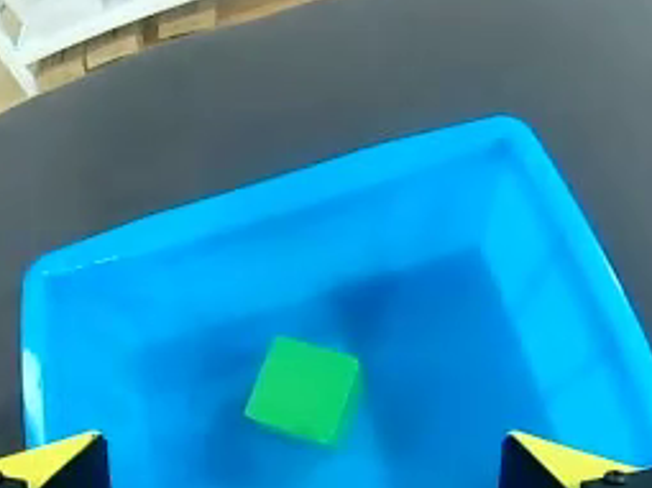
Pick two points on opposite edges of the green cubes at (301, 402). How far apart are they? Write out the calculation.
Physical size ≈ 3.0 cm
Endpoints: (291, 435), (321, 346)
Size in pixels = √((321 - 291)² + (435 - 346)²) = 94 px
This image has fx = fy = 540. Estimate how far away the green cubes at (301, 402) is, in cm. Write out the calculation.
Distance from the camera = focal length · physical size / size in pixels = 540 · 3.0 / 94 = 17.2 cm
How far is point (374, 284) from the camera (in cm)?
21.2
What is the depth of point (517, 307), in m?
0.192
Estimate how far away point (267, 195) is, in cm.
16.0
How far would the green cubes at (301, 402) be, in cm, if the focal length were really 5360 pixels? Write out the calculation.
Distance from the camera = focal length · physical size / size in pixels = 5360 · 3.0 / 94 = 171.1 cm
